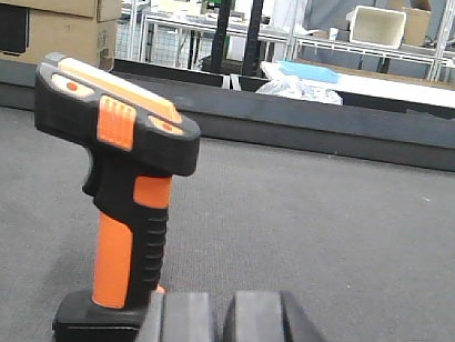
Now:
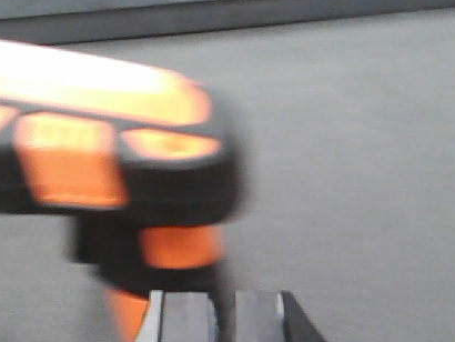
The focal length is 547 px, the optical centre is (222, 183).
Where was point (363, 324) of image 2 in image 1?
hidden
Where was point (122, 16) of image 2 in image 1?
hidden
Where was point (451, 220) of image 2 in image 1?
[319, 273]
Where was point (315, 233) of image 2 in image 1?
[225, 262]
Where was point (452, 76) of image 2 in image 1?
[349, 199]
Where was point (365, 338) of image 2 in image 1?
hidden
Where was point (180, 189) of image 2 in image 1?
[157, 153]
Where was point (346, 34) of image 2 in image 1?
[281, 158]
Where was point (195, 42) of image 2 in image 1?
hidden
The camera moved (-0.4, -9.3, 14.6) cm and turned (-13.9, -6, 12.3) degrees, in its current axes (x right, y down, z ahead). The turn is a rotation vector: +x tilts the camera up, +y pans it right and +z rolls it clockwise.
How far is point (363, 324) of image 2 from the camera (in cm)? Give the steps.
In image 1: hidden, so can't triangulate
Depth by eye: about 30.4 cm
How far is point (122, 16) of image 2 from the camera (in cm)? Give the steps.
In image 1: hidden, so can't triangulate
Depth by eye: about 73.9 cm
